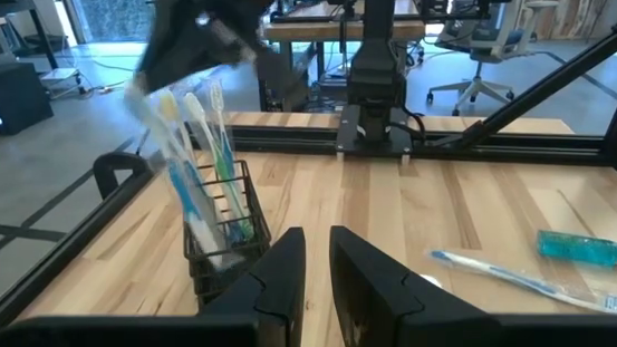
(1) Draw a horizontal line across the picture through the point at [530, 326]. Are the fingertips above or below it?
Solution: above
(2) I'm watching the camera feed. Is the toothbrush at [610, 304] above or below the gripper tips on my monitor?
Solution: below
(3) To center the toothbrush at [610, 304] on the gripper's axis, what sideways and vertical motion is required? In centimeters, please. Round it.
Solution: 30 right / 18 down
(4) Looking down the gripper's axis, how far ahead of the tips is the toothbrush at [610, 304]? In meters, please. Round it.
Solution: 0.19
